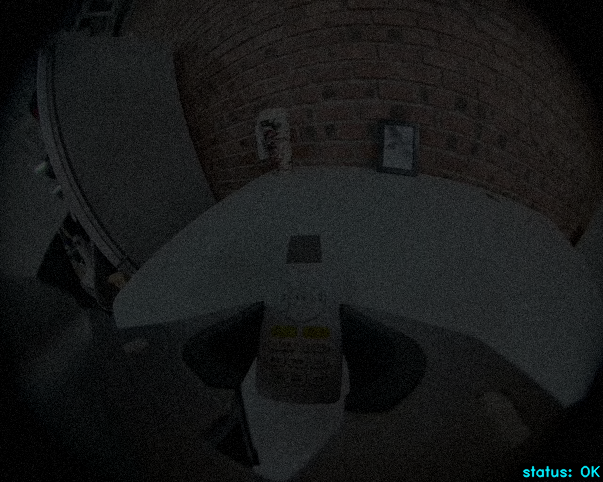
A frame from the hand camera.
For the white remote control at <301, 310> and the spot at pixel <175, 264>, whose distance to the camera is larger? the spot at pixel <175, 264>
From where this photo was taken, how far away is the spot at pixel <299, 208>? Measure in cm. about 23.6 centimeters
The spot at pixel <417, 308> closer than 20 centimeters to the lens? yes
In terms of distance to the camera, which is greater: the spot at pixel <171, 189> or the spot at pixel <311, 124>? the spot at pixel <171, 189>
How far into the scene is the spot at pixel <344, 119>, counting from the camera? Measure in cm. about 32.2 centimeters
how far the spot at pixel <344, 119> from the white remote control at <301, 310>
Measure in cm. about 46.0 centimeters
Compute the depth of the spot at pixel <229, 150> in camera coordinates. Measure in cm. about 51.5 centimeters
